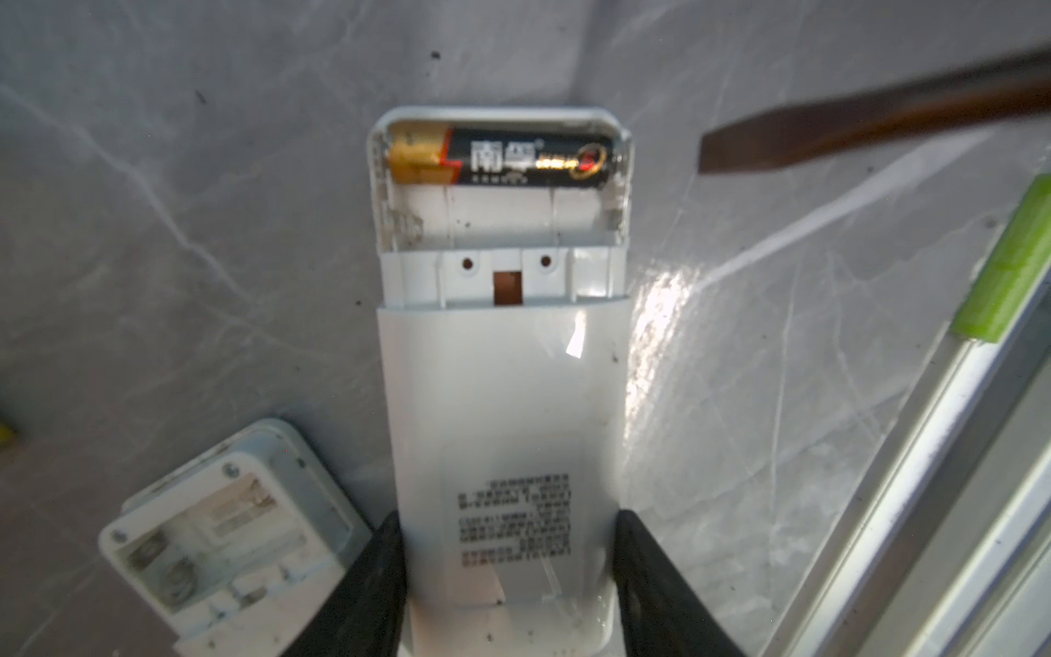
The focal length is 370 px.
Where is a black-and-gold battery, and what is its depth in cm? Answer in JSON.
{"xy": [439, 154], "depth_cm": 6.9}
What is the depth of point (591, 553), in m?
0.084
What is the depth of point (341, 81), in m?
0.080
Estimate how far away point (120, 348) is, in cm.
9.5
